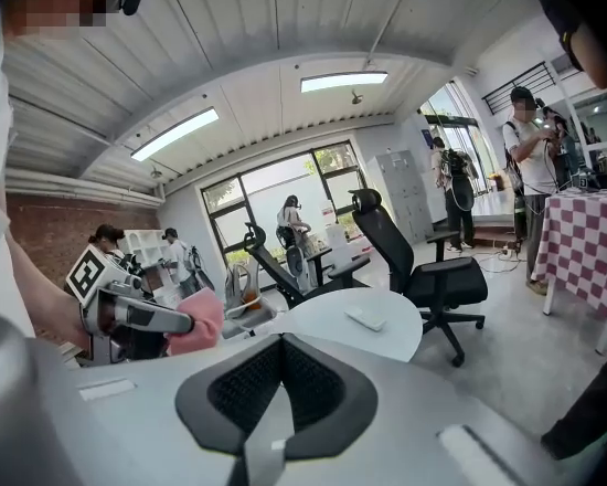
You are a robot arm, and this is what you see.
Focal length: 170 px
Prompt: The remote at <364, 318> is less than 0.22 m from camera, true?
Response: No

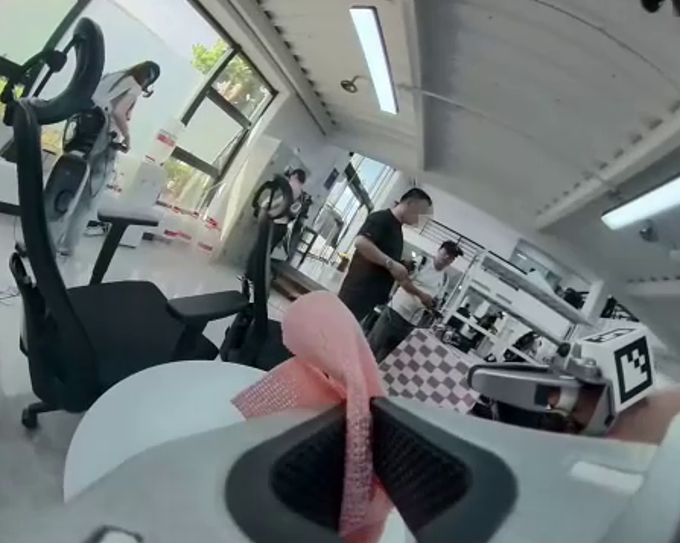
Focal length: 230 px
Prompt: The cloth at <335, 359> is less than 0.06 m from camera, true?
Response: No

